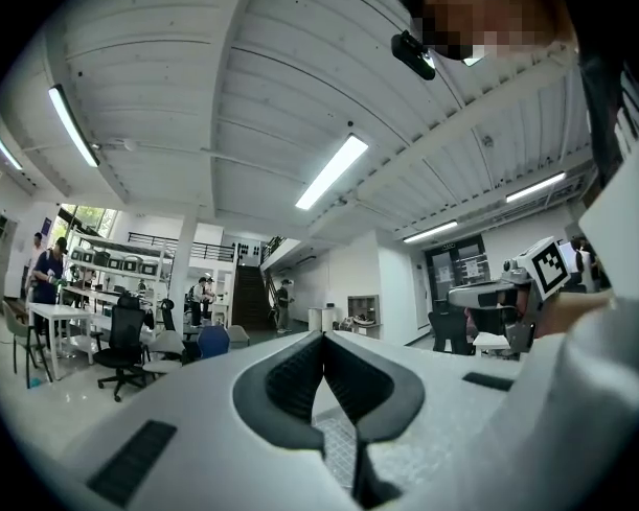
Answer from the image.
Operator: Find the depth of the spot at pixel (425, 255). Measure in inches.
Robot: about 182.2 in
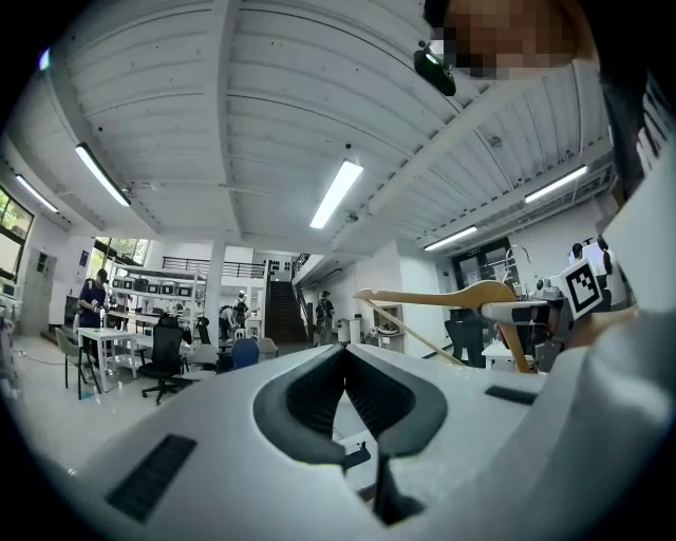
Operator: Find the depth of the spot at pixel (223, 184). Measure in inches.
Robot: about 57.8 in
